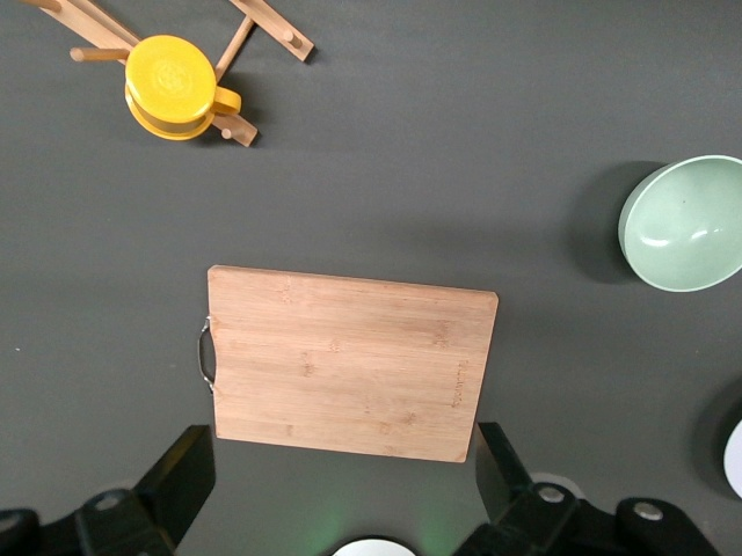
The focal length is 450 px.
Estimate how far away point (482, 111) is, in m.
0.450
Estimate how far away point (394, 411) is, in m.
0.562
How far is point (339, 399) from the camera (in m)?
0.560
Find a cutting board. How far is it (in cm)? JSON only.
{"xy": [354, 365], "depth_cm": 54.1}
